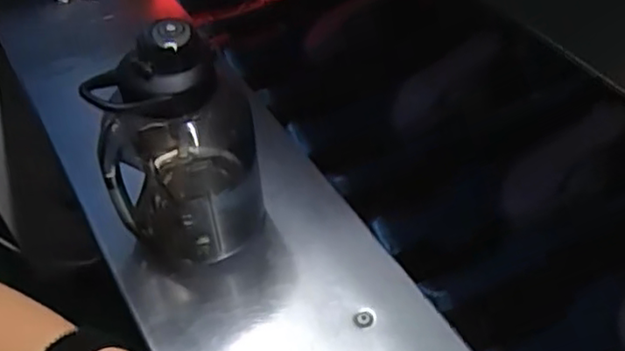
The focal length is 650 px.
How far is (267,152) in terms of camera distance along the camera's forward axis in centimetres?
74.9

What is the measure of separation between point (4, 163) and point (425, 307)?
0.963 m

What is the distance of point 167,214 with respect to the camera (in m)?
0.640

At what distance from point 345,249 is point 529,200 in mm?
236

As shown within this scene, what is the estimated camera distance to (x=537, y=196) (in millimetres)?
727

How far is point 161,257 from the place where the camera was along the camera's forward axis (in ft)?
2.101

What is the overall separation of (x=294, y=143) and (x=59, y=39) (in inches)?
15.28

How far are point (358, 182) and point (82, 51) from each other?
420 mm

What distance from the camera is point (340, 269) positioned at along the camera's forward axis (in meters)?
0.622

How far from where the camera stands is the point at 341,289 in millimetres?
606

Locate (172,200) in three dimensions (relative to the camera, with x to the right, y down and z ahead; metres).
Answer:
(-0.128, 0.023, 0.600)

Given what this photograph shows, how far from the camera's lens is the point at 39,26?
0.972m

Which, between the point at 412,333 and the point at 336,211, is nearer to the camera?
the point at 412,333

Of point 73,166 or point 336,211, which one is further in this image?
point 73,166

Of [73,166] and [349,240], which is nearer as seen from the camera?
[349,240]

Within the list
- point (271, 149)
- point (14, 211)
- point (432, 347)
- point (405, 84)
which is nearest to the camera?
point (432, 347)

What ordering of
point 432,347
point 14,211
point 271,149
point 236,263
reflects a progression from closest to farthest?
point 432,347
point 236,263
point 271,149
point 14,211

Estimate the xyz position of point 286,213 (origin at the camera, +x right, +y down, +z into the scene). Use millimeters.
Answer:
(-26, 39, 676)

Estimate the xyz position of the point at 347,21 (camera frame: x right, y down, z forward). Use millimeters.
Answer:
(52, -226, 969)

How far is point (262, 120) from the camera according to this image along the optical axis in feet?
2.705

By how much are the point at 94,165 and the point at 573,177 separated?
546 mm

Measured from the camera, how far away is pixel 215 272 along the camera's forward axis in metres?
0.626

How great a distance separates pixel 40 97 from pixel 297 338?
0.500 meters
